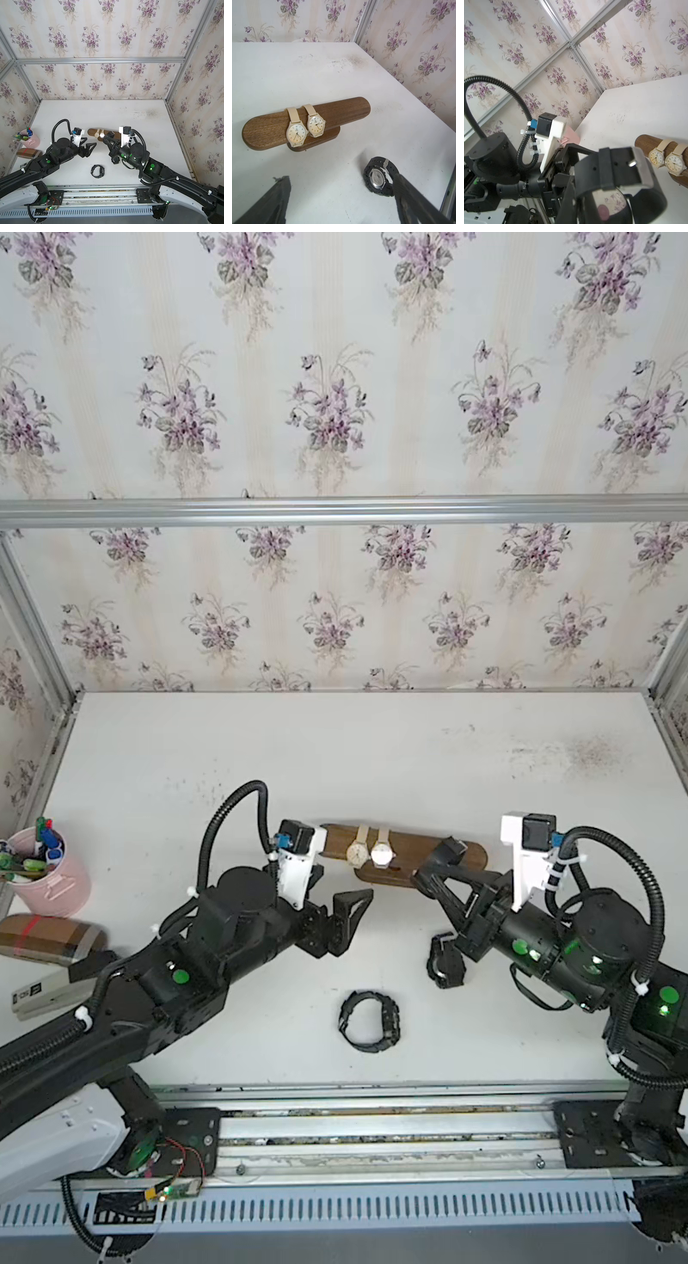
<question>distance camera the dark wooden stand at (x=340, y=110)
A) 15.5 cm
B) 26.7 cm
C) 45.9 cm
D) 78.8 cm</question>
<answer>B</answer>
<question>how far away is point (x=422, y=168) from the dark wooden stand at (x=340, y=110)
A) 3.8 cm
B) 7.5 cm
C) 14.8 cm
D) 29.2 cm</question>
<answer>D</answer>
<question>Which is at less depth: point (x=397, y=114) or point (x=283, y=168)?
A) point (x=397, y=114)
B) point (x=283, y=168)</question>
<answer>B</answer>
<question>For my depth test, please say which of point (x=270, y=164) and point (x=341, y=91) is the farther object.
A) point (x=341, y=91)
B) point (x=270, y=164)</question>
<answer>A</answer>
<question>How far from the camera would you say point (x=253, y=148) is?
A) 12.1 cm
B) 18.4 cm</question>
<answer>B</answer>
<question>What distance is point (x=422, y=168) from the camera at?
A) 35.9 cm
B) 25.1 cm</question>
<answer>A</answer>
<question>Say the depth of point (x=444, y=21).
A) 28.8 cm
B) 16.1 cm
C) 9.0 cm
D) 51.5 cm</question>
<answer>D</answer>
